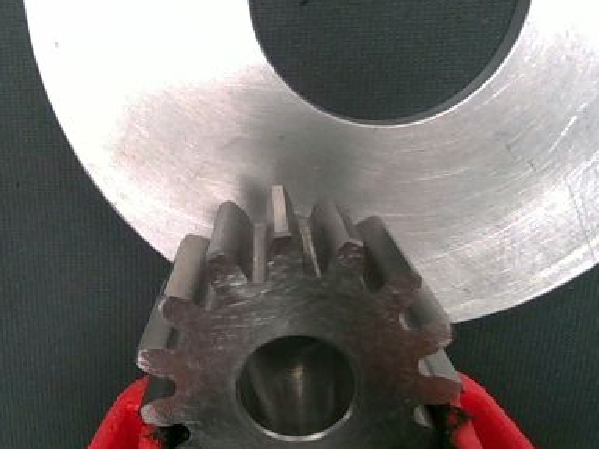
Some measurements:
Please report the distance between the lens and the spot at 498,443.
3.0 in

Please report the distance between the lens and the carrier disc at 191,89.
4.5 in

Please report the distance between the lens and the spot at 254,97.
4.5 in

